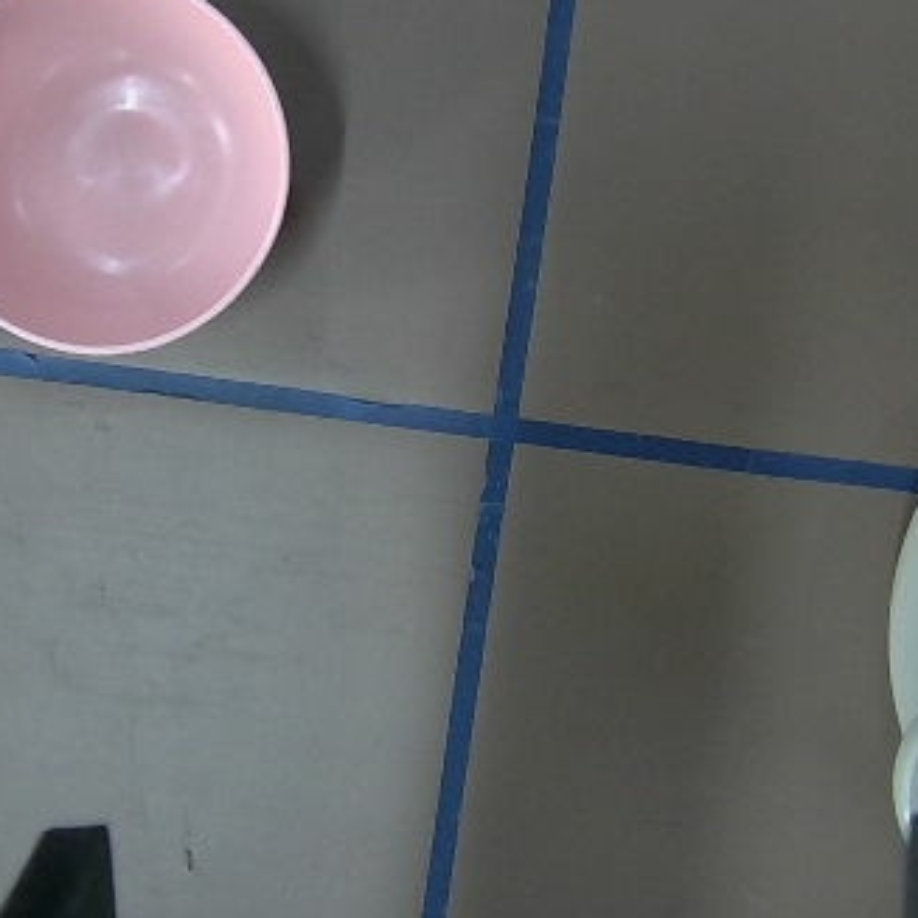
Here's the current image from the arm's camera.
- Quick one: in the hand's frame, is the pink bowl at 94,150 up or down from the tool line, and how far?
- up 4.4 inches
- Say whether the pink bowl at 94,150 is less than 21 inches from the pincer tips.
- yes
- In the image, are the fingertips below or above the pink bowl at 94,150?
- below
